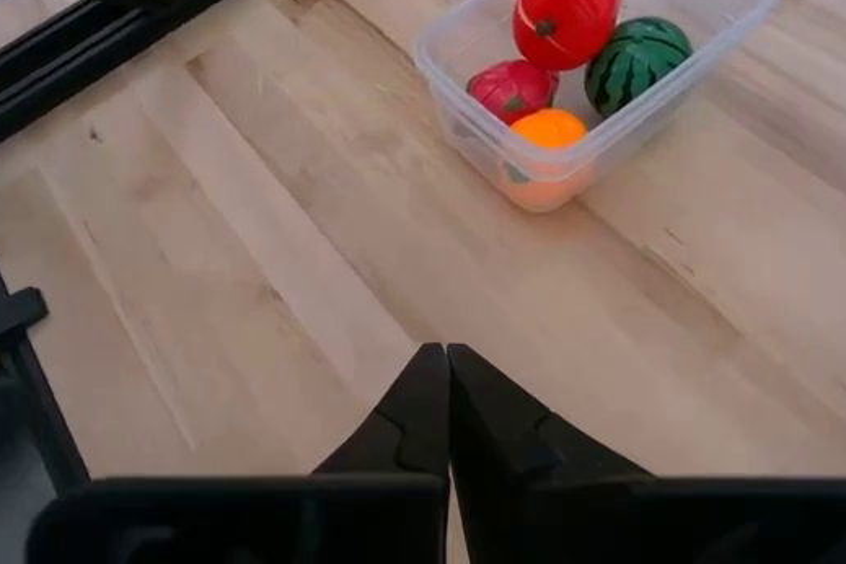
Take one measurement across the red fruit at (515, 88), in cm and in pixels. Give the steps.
Physical size ≈ 3.6 cm
Endpoints: (503, 62), (527, 114)
Apparent size = √((527 - 503)² + (114 - 62)²) = 57 px
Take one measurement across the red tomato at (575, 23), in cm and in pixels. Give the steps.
Physical size ≈ 5.7 cm
Endpoints: (514, 23), (615, 23)
Apparent size = 615 - 514 = 101 px
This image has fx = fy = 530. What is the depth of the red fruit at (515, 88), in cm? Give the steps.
Depth = focal length · physical size / apparent size = 530 · 3.6 / 57 = 33.5 cm
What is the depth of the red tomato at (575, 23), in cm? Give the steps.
Depth = focal length · physical size / apparent size = 530 · 5.7 / 101 = 29.9 cm
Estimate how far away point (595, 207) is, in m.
0.33
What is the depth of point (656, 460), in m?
0.27
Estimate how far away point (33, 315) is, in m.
0.35
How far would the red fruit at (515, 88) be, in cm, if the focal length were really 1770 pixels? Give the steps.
Depth = focal length · physical size / apparent size = 1770 · 3.6 / 57 = 111.8 cm
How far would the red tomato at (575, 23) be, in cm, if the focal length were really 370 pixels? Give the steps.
Depth = focal length · physical size / apparent size = 370 · 5.7 / 101 = 20.9 cm
